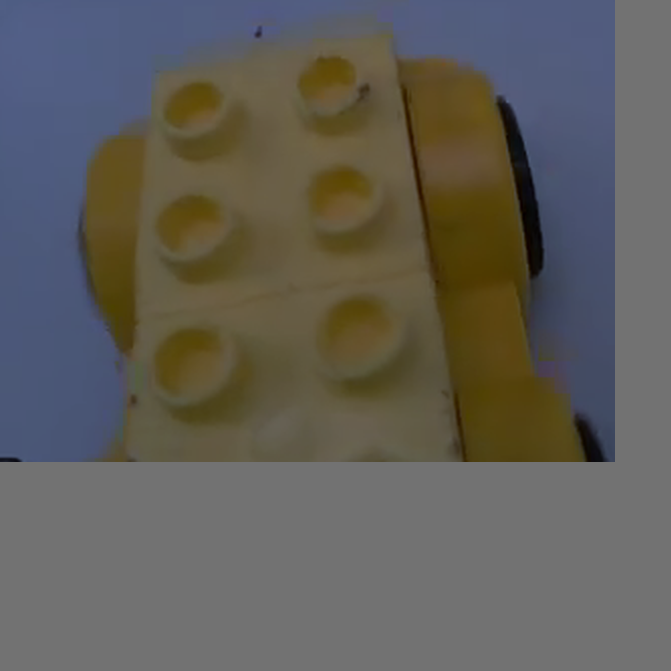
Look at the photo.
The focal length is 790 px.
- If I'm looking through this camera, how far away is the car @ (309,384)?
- Approximately 7.7 cm
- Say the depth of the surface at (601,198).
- Approximately 12.4 cm
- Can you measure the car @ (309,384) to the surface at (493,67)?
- Approximately 8.7 cm
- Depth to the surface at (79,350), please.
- Approximately 13.3 cm
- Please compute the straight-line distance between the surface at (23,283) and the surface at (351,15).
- Approximately 7.9 cm
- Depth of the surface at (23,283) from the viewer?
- Approximately 14.3 cm
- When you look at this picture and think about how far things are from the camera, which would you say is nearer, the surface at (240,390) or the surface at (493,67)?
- The surface at (240,390)
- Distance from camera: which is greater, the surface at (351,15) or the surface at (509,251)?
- The surface at (351,15)
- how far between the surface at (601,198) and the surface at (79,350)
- Approximately 8.8 cm
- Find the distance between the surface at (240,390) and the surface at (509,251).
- Approximately 3.8 cm
